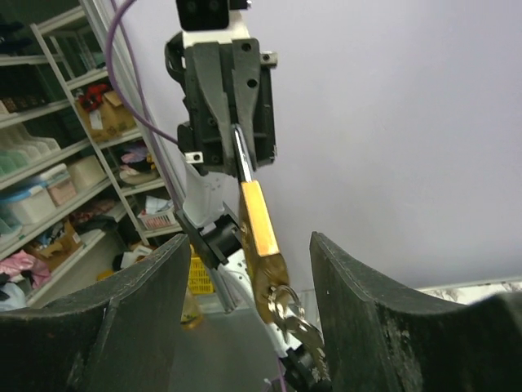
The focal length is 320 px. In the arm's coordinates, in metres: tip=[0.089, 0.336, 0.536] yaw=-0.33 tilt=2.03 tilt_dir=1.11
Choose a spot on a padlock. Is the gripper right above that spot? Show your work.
Padlock: at (258, 220)
Going straight down, the gripper lands at: (250, 240)
Error right in the image: about 0.006 m
Error up in the image: about 0.002 m
Image right, in the arm's axes = (cos(yaw), sin(yaw)) = (cos(-0.33), sin(-0.33)) = (0.946, -0.324)
Image up, in the arm's axes = (-sin(yaw), cos(yaw)) = (0.324, 0.946)
Move = error right * image right + error up * image up = 0.006 * (0.946, -0.324) + 0.002 * (0.324, 0.946) = (0.006, 0.000) m
Goal = tip + move = (0.089, 0.336) + (0.006, 0.000) = (0.095, 0.336) m
Length of the move = sqrt(0.006^2 + 0.000^2) = 0.006 m
Lined up (within 0.02 m)? 0.006 < 0.02, so yes
